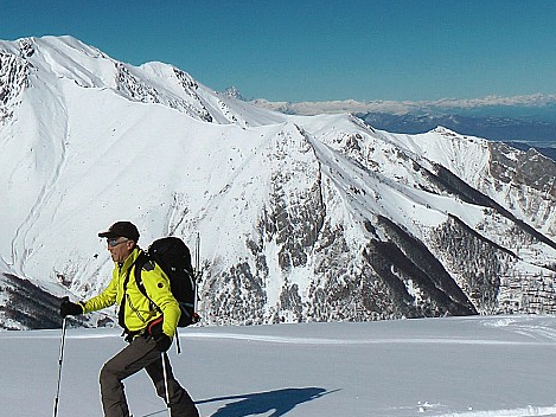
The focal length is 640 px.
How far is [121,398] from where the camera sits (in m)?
7.95

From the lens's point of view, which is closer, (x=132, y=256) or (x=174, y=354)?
(x=132, y=256)

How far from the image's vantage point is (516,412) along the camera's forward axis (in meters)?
10.6

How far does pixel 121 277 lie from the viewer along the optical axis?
7.99 metres

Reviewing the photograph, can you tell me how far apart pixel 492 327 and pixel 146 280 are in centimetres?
1775

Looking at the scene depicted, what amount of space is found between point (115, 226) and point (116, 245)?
0.25 metres

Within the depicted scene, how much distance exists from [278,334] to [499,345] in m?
6.47

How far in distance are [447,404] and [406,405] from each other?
70 centimetres

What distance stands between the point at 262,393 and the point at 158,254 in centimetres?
477

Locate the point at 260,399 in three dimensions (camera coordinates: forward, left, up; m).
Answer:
(11.02, 0.32, -3.30)

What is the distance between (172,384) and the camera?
8127 mm

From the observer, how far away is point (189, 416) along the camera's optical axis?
8192 mm

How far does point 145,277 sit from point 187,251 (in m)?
0.70

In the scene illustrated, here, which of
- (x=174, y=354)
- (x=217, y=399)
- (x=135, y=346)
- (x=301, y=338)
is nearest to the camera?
(x=135, y=346)

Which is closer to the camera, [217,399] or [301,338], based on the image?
[217,399]

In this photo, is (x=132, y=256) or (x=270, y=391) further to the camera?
(x=270, y=391)

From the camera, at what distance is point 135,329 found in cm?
804

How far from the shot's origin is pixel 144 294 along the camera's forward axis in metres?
7.79

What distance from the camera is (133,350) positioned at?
796cm

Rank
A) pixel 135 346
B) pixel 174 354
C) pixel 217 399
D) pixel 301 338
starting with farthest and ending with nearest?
pixel 301 338, pixel 174 354, pixel 217 399, pixel 135 346

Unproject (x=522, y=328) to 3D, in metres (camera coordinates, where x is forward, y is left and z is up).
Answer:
(22.23, -8.07, -4.03)

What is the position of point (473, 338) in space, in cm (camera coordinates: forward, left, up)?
(1983, -581, -390)

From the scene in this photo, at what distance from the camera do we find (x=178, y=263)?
25.9 feet
